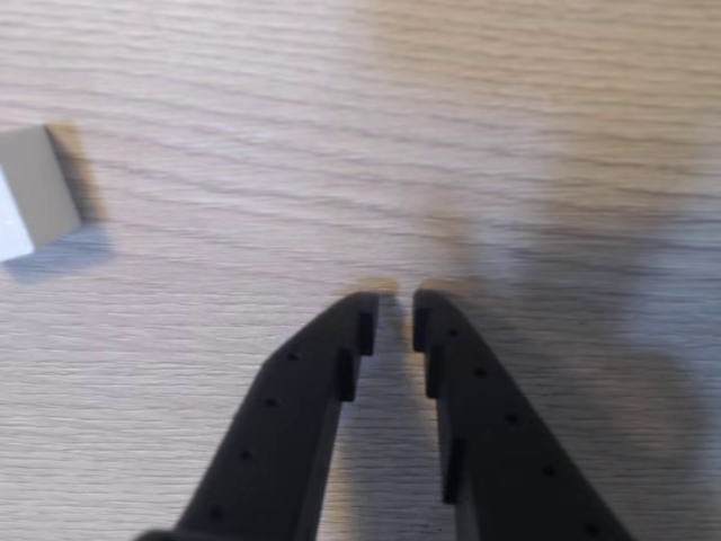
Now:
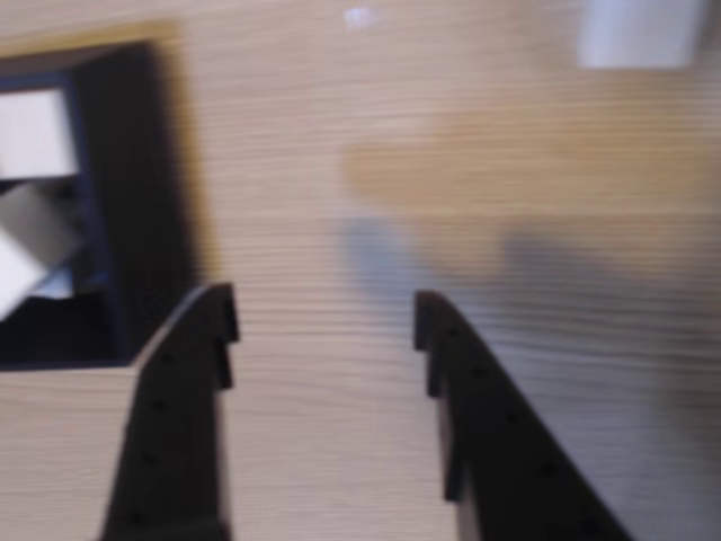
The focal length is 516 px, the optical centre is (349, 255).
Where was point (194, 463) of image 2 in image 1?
on the gripper
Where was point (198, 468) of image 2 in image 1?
on the gripper
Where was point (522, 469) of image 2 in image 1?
on the gripper
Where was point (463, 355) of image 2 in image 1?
on the gripper
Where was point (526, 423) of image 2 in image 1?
on the gripper
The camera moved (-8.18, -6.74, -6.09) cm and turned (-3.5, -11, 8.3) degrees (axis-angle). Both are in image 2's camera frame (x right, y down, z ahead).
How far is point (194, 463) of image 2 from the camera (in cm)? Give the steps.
Match in image 1: it moves with the camera, so can't triangulate
Depth by eye: about 7.5 cm
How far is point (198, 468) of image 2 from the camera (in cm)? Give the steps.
Match in image 1: it moves with the camera, so can't triangulate
Depth by eye: about 7.4 cm
